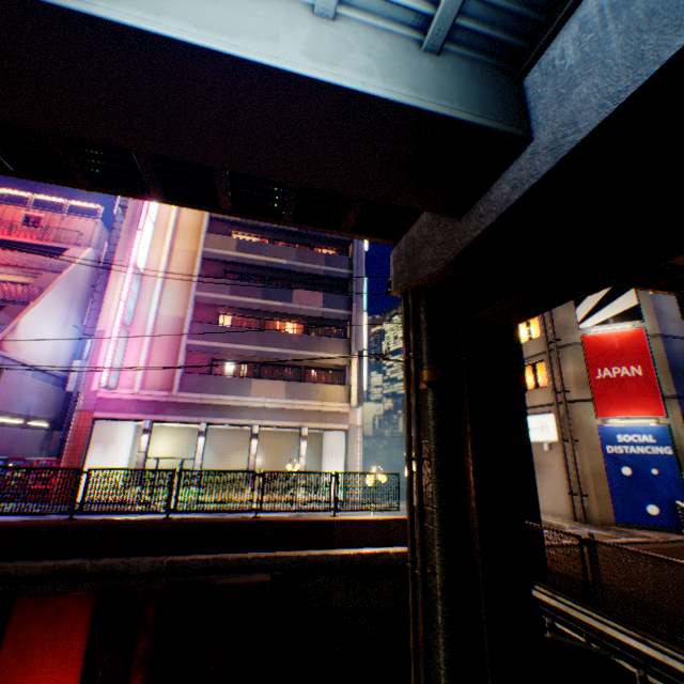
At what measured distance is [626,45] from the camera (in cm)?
414

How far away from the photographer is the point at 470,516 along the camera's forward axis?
27.1 ft

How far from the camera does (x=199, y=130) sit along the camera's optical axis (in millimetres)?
5621

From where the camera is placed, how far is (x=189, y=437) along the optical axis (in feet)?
84.3

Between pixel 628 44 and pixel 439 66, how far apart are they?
250 cm

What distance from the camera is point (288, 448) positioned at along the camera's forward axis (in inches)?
1072

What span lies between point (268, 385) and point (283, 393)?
3.42 feet

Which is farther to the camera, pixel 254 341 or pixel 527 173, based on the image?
pixel 254 341

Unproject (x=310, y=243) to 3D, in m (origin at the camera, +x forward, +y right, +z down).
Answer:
(25.88, -2.39, -7.48)

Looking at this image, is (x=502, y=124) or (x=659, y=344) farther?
(x=659, y=344)

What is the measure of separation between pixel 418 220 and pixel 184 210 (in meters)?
19.1

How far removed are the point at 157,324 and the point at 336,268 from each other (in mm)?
11968

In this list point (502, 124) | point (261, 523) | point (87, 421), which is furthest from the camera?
point (87, 421)

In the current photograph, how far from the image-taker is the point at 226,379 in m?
20.2

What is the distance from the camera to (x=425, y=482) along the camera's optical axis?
8938 mm

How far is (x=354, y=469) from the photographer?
20.7 metres

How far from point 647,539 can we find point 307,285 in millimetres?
21574

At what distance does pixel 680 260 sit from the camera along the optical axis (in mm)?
8812

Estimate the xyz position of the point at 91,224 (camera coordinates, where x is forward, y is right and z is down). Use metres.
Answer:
(27.16, -19.90, -9.29)

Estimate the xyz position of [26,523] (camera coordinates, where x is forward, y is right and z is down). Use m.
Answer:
(8.23, -7.60, 4.36)

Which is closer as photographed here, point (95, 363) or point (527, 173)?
point (527, 173)

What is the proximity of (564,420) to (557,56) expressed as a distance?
17202 millimetres

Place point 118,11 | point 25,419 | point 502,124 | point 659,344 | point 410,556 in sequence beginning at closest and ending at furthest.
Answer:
point 118,11 → point 502,124 → point 410,556 → point 659,344 → point 25,419
